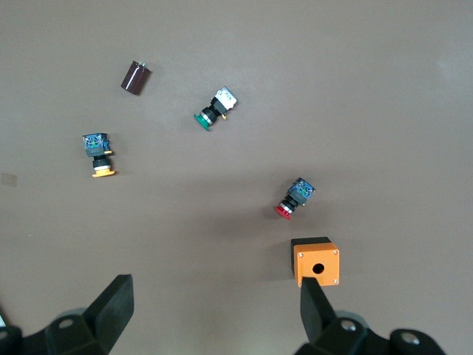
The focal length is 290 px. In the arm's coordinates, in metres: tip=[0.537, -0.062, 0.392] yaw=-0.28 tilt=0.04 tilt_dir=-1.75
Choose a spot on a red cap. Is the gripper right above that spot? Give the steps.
Red cap: at (279, 210)
Going straight down, the gripper lands at: (229, 178)
Offset right in the picture ≈ 0.095 m
Offset up in the picture ≈ -0.061 m
Picture right, in the arm's axes = (cos(yaw), sin(yaw)) = (cos(-0.28), sin(-0.28)) = (0.961, -0.276)
Picture up, in the arm's axes = (-sin(yaw), cos(yaw)) = (0.276, 0.961)
Move = offset right × picture right + offset up × picture up = 0.095 × (0.961, -0.276) + (-0.061) × (0.276, 0.961) = (0.074, -0.085) m
New position = tip + move = (0.537, -0.062) + (0.074, -0.085) = (0.611, -0.147) m
Length of the move = √(0.074² + (-0.085)²) = 0.113 m
Lined up (within 0.02 m)? 0.113 ≥ 0.02, so no
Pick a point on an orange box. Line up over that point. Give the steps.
Orange box: at (315, 255)
Going straight down, the gripper lands at: (229, 178)
Offset right in the picture ≈ 0.156 m
Offset up in the picture ≈ -0.137 m
Picture right, in the arm's axes = (cos(yaw), sin(yaw)) = (cos(-0.28), sin(-0.28)) = (0.961, -0.276)
Picture up, in the arm's axes = (-sin(yaw), cos(yaw)) = (0.276, 0.961)
Move = offset right × picture right + offset up × picture up = 0.156 × (0.961, -0.276) + (-0.137) × (0.276, 0.961) = (0.112, -0.175) m
New position = tip + move = (0.537, -0.062) + (0.112, -0.175) = (0.649, -0.237) m
Length of the move = √(0.112² + (-0.175)²) = 0.208 m
Lined up before moving (within 0.02 m)? 0.208 ≥ 0.02, so no
